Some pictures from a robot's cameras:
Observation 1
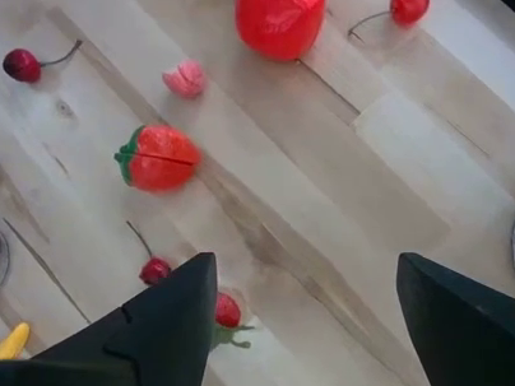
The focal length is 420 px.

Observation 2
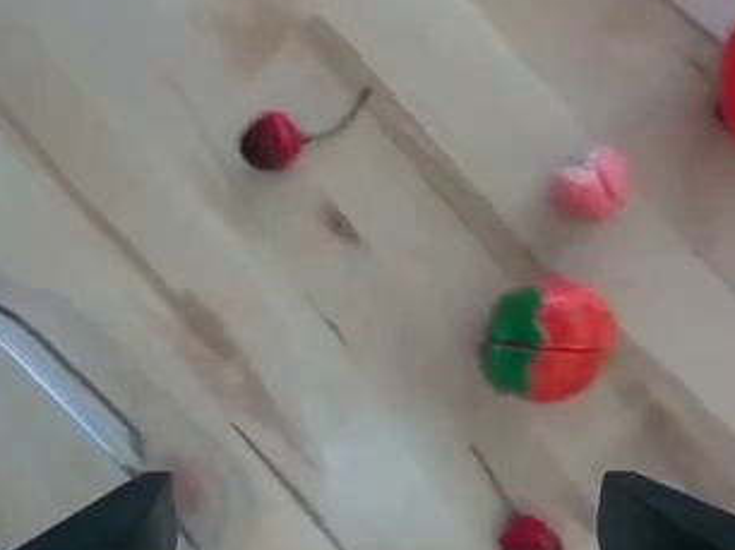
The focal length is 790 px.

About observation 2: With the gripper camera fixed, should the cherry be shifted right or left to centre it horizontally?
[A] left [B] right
A

